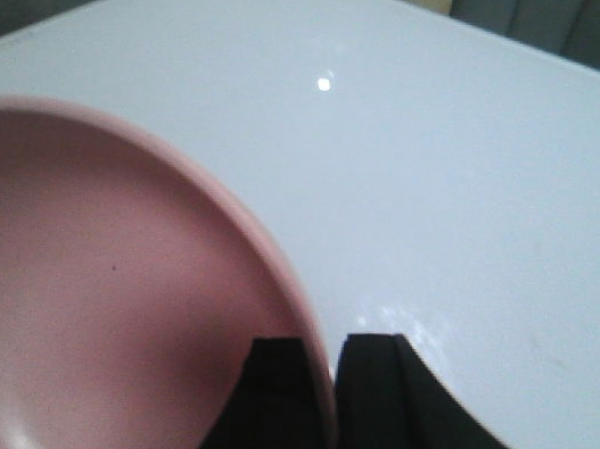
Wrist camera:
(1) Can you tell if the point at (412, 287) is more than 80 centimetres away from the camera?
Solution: no
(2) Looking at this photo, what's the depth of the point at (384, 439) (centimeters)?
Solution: approximately 8.7 centimetres
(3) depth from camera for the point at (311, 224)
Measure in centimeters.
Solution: approximately 47.4 centimetres
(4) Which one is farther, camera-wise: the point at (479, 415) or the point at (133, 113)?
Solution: the point at (133, 113)
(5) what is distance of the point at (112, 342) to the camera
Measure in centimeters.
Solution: approximately 15.5 centimetres
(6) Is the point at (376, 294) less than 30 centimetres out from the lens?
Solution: no
